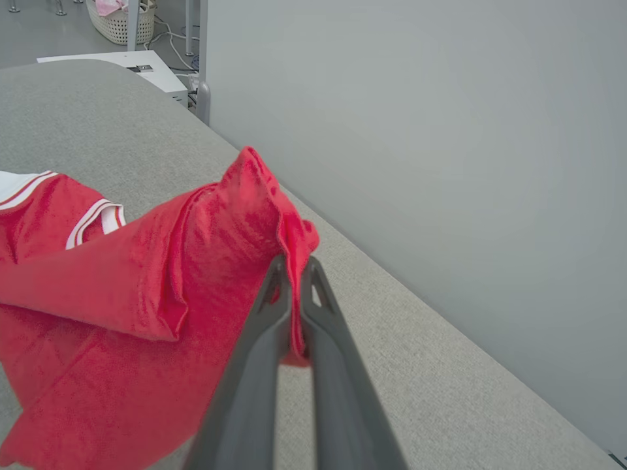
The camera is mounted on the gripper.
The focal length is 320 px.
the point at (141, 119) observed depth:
42.4 centimeters
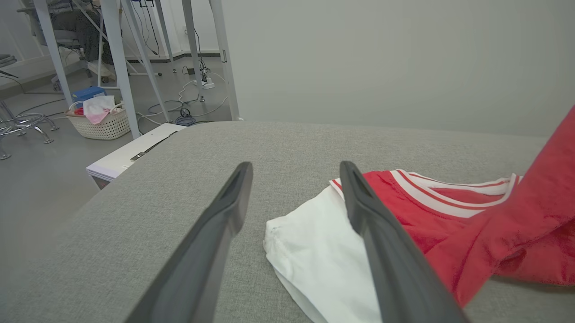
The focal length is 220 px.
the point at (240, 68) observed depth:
64.4 centimeters
